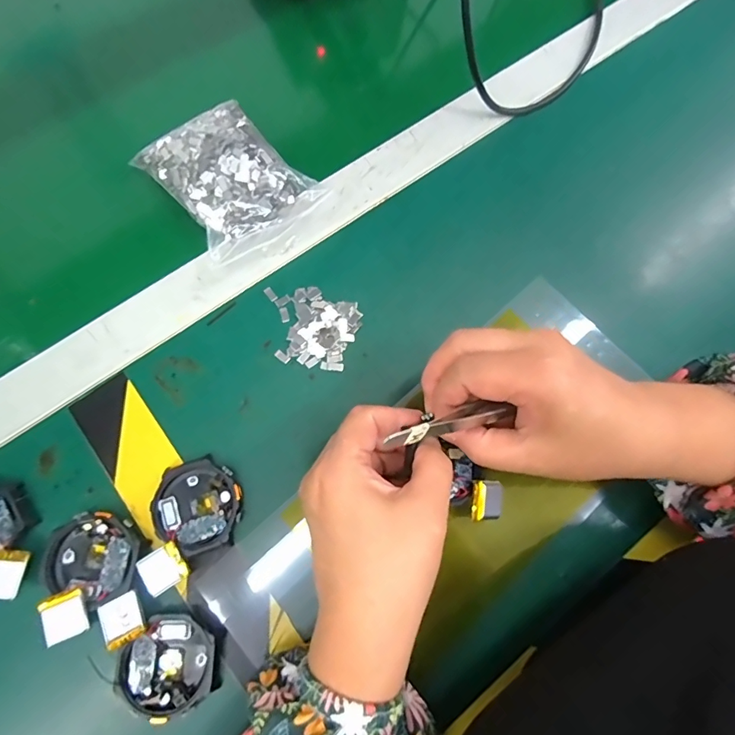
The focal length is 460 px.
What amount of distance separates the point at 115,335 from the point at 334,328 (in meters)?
0.146

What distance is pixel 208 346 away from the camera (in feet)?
1.004

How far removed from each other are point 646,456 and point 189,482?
252 mm

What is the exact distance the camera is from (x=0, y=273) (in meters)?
0.432

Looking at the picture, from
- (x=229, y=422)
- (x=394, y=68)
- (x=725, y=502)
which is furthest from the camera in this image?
(x=394, y=68)

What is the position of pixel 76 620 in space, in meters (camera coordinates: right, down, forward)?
(-0.156, 0.136, 0.246)

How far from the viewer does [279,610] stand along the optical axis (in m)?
0.263

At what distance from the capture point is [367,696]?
0.190 metres

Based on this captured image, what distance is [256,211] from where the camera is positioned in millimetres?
324

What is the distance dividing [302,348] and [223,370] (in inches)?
2.13

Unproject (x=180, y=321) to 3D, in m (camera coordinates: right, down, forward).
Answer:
(-0.126, -0.031, 0.309)

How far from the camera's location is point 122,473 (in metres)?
0.282

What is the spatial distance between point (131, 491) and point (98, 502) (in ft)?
0.063

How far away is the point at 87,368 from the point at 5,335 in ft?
0.426

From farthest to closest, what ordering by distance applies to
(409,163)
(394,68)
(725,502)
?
(394,68)
(409,163)
(725,502)

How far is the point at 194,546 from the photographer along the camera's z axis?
26.3 cm

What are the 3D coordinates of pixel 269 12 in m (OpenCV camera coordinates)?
(-0.108, -0.390, 0.504)

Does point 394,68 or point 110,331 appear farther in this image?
point 394,68

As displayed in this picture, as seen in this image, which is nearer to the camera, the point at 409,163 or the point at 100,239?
the point at 409,163

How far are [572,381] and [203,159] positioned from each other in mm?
280

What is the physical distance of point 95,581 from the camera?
259 mm

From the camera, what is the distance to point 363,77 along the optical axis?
0.541 meters

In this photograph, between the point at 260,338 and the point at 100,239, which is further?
the point at 100,239
